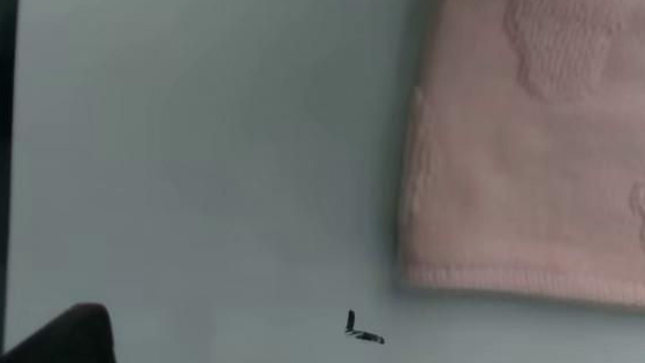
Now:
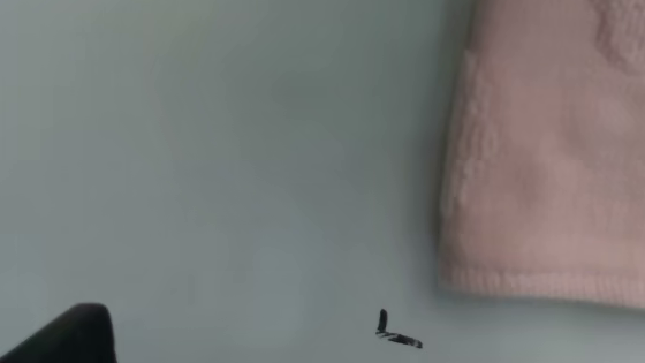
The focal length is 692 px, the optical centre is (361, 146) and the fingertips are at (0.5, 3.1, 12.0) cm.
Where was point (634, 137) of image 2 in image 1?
[550, 155]
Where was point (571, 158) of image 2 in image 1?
[502, 173]
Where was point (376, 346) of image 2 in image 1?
[345, 343]
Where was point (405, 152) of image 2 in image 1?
[367, 172]
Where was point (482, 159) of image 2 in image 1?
[429, 174]
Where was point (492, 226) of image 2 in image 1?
[439, 230]
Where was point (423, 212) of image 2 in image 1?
[383, 222]
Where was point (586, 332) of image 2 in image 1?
[519, 320]
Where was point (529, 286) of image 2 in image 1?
[470, 279]
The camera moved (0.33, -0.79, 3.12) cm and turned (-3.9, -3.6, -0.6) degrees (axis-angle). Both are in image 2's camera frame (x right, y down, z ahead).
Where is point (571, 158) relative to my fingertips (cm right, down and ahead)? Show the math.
Same point in image 1: (502, 173)
Lens distortion: small
Corrected for the turn = (502, 173) rotated by (3.9, 3.6, 0.6) degrees = (548, 128)
Shift in y = 128 - 158 = -30 px
Pixels from centre = 128 - 146 = -18 px
Depth = (focal length * move down - pixels from centre * move ahead) / shift = (692 * (-0.79) - (-18) * 3.12) / (-30) = (-546.68 - (-56.16)) / (-30) = -490.52 / (-30) = 16.4 cm
Right of the camera = (x - centre x) * depth / focal length = (571 - 361) * 16.4 / 692 = 5.0 cm
Down from the camera = (y - centre y) * depth / focal length = (158 - 146) * 16.4 / 692 = 0.3 cm
From the fingertips = (right, down, depth) - fingertips = (5.0, 0.3, 16.4) - (0.5, 3.1, 12.0) = (4.5, -2.8, 4.4) cm
Between the fingers? no
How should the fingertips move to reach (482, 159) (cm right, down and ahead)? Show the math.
Same point in image 1: (429, 174)
Lens distortion: small
Corrected for the turn = (429, 174) rotated by (3.9, 3.6, 0.6) degrees = (473, 128)
Shift in y = 128 - 159 = -31 px
Pixels from centre = 128 - 146 = -18 px
Depth = (focal length * move down - pixels from centre * move ahead) / shift = (692 * (-0.79) - (-18) * 3.12) / (-31) = (-546.68 - (-56.16)) / (-31) = -490.52 / (-31) = 15.8 cm
Right of the camera = (x - centre x) * depth / focal length = (482 - 361) * 15.8 / 692 = 2.8 cm
Down from the camera = (y - centre y) * depth / focal length = (159 - 146) * 15.8 / 692 = 0.3 cm
From the fingertips = (right, down, depth) - fingertips = (2.8, 0.3, 15.8) - (0.5, 3.1, 12.0) = (2.3, -2.8, 3.8) cm
Between the fingers? no
